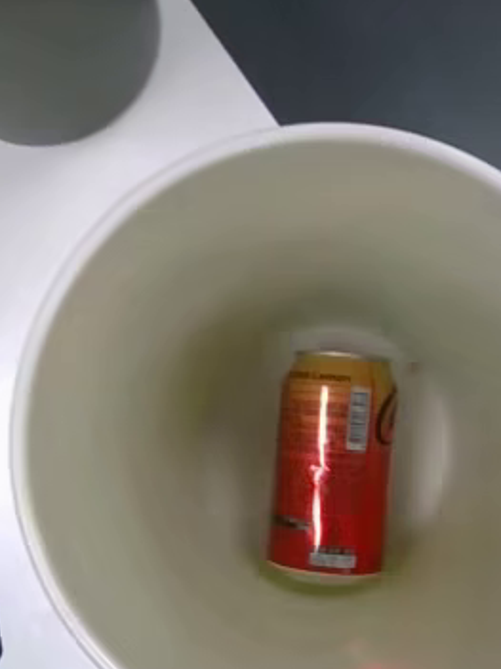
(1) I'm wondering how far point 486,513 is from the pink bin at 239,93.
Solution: I'd need a view that shows the pink bin, and this one doesn't.
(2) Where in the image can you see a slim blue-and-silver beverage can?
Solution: I can't answer that: there isn't a slim blue-and-silver beverage can in the photo.
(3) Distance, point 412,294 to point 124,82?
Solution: Somewhere around 9.9 inches.
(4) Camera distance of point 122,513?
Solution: Around 12.7 inches.
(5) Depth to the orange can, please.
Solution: The camera is 15.0 inches from the orange can.
